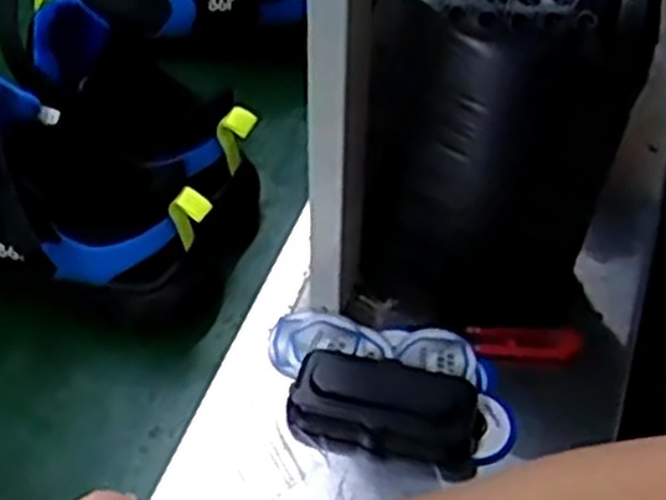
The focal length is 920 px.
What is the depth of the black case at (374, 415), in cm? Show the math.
Opposite edges: (290, 385), (482, 437)
Real span: about 11.9 cm
Apparent span = sqrt((482 - 290)^2 + (437 - 385)^2) = 199 px
Depth = focal length * real span / apparent span = 920 * 11.9 / 199 = 55.0 cm
